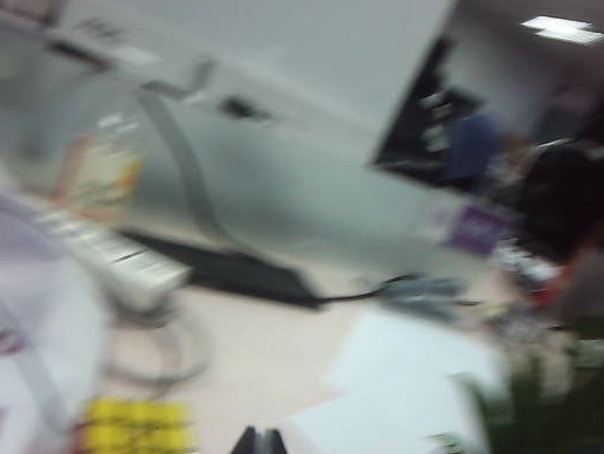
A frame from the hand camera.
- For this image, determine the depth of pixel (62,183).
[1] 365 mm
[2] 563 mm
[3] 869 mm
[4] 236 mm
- 2
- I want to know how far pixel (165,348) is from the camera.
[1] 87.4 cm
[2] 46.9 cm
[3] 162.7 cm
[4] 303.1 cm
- 2
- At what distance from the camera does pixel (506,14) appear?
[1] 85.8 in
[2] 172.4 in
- 2
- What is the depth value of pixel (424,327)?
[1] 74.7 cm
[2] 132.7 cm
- 1
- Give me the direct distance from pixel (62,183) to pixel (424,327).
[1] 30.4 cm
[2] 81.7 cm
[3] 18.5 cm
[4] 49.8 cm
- 4
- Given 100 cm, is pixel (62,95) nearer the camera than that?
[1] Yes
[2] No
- 1
